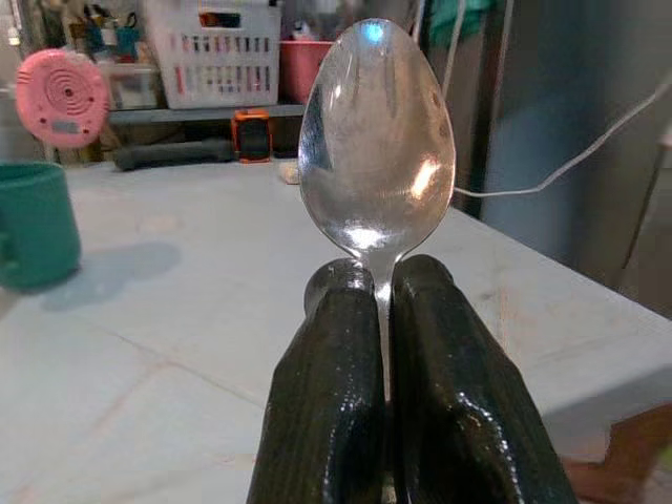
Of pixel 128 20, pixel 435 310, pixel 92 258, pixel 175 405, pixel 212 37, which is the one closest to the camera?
pixel 435 310

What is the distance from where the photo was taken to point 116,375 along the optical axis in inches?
10.50

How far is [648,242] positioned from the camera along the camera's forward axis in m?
1.01

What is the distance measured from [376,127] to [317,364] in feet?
0.24

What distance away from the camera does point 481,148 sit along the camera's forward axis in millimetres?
850

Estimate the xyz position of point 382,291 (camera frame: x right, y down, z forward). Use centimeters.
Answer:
(1.1, 1.1, 9.9)

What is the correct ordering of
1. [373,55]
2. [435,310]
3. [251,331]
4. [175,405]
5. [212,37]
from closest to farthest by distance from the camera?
[435,310]
[373,55]
[175,405]
[251,331]
[212,37]

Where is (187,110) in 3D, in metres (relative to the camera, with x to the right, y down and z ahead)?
(-0.277, -0.248, 0.791)

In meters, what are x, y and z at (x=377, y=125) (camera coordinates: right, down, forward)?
(0.011, -0.031, 0.113)

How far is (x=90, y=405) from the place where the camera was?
0.24m

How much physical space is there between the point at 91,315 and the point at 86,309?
0.01 m

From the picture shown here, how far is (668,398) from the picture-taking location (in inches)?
11.66

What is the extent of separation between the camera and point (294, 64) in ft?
2.78

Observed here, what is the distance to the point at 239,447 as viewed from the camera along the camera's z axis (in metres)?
0.22

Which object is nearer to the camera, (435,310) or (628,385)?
(435,310)

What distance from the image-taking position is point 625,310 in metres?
0.34

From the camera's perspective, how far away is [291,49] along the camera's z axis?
83.0 centimetres

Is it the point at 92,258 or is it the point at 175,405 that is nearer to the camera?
the point at 175,405

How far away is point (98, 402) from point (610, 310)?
14.85 inches

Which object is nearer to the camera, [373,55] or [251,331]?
[373,55]

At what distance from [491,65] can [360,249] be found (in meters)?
0.82

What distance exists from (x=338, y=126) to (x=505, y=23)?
801mm

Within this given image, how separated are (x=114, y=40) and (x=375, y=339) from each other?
3.334ft
